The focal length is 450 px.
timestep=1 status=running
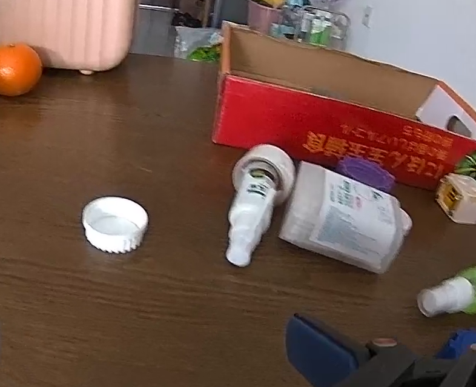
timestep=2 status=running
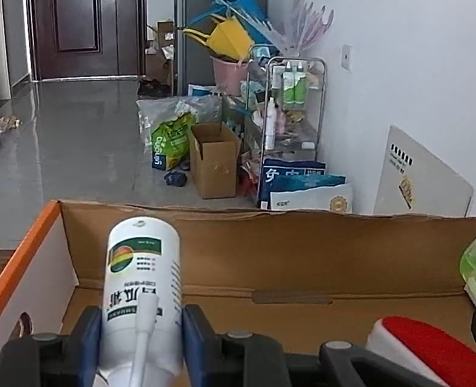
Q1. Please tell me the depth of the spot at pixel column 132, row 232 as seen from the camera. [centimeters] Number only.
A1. 16.3

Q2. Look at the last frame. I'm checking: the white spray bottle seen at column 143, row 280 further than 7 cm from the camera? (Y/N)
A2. Y

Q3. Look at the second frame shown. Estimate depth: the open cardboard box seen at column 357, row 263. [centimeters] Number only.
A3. 31.2

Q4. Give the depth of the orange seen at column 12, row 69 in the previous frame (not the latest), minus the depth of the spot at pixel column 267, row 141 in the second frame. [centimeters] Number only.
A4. -146.0

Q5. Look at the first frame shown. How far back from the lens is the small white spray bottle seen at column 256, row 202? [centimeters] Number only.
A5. 31.8

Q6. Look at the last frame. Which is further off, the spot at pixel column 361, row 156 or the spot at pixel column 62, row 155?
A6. spot at pixel column 62, row 155

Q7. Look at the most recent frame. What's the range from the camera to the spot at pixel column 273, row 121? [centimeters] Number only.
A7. 186.5

